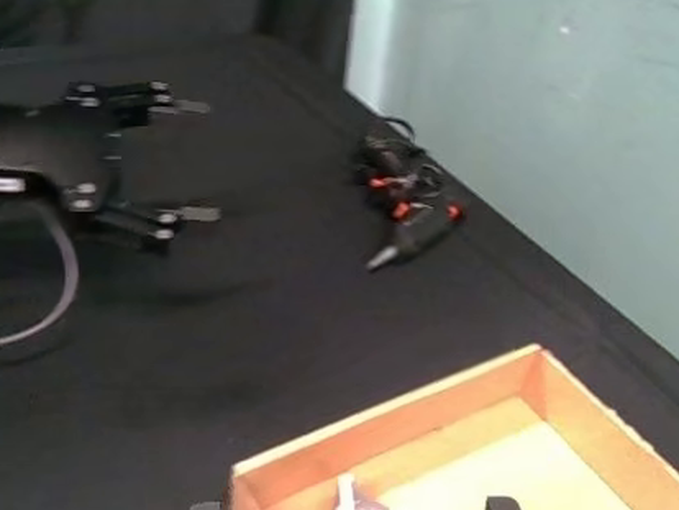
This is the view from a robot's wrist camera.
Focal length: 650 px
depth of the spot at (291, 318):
17 inches
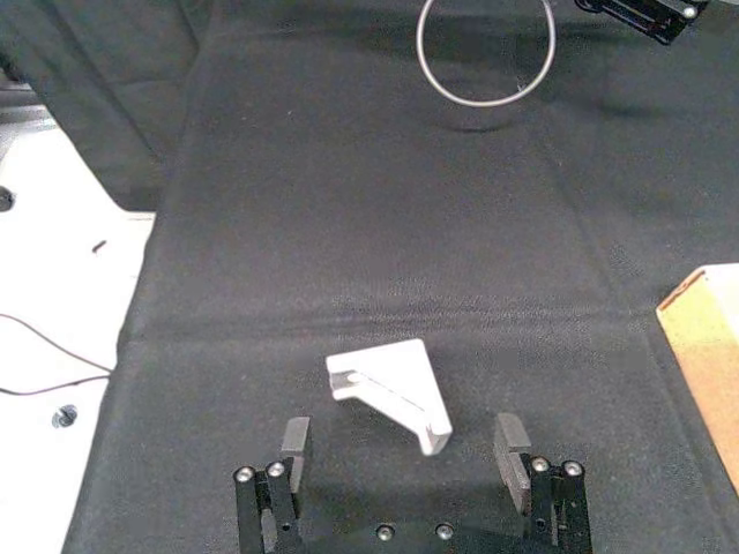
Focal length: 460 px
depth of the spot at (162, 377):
8 inches
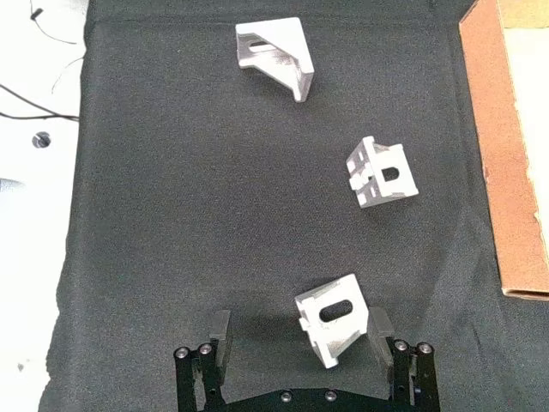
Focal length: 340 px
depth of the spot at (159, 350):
8 inches
